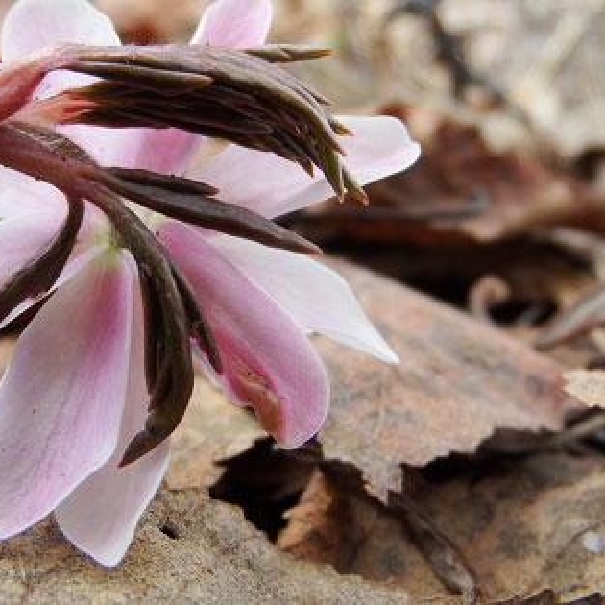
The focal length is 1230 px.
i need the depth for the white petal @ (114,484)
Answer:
0.07 metres.
